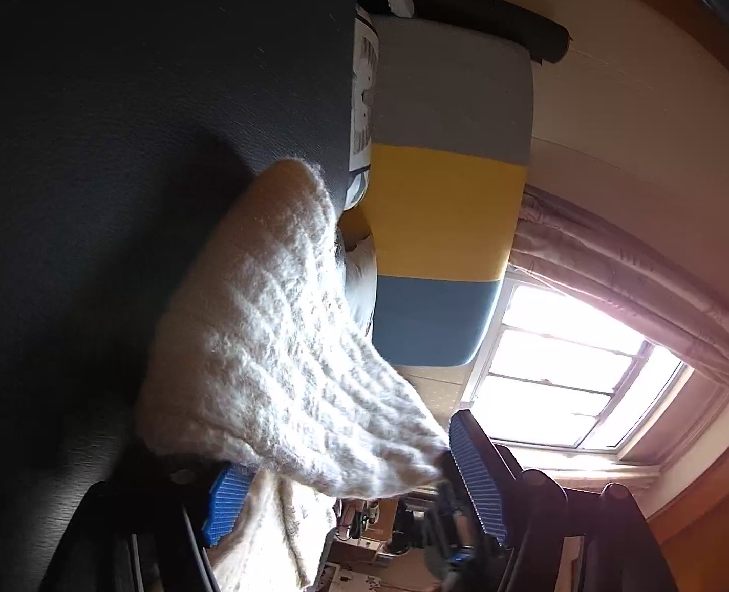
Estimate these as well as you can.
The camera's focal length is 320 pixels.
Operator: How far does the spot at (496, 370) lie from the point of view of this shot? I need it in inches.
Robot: About 58.0 in.
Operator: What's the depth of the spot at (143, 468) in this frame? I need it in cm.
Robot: 9.3 cm or so.
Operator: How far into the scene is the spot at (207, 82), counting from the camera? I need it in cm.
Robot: 9.8 cm, roughly.
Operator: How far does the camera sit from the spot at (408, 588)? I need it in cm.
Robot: 202.5 cm.
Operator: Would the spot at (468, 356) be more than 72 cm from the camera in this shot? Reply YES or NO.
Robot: YES
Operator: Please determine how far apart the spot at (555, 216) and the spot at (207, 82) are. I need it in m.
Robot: Just about 1.080 m.
